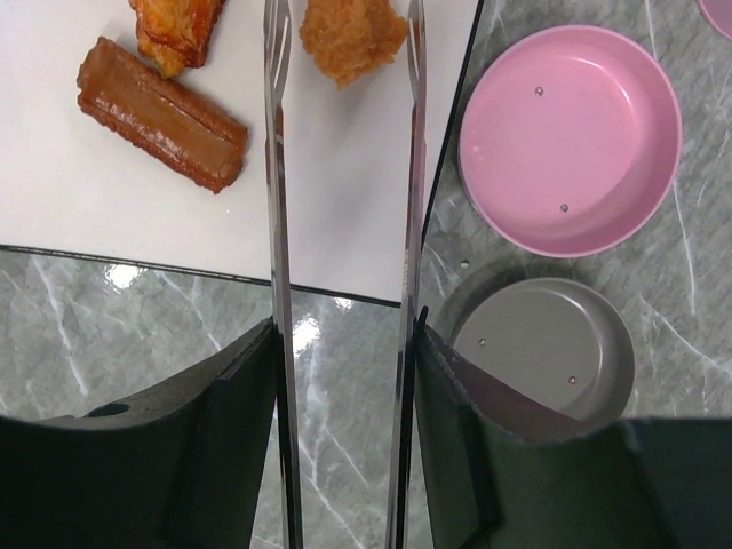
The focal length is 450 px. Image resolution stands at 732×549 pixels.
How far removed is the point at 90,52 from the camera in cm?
18.1

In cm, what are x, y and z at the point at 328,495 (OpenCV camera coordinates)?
(-2.4, 14.8, 30.2)

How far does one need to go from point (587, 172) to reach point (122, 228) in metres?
0.243

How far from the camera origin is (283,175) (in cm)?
22.2

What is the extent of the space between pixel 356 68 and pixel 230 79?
0.061 meters

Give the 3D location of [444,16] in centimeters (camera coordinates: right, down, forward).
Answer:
(3.8, -12.2, 20.8)

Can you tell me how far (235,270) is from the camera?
0.747 feet

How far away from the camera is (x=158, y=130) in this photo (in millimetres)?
195

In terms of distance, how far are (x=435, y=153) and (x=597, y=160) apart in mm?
94

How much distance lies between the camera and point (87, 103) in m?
0.184

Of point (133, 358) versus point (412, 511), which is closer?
point (133, 358)

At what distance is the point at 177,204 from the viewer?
0.216m

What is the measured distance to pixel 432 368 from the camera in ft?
0.341

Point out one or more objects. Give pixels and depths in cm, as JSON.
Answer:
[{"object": "pink lid", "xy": [570, 137], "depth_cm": 24.2}, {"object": "brown sausage", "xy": [160, 112], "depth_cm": 19.3}, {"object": "grey lid", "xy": [543, 343], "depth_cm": 28.1}, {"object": "small brown nugget", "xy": [352, 37], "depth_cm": 18.2}, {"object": "white plate", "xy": [92, 195], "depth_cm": 20.7}]

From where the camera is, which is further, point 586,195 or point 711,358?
point 711,358

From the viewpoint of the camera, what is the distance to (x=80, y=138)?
0.657 feet

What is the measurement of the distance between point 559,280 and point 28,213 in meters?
0.273

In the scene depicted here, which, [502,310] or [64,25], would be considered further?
[502,310]
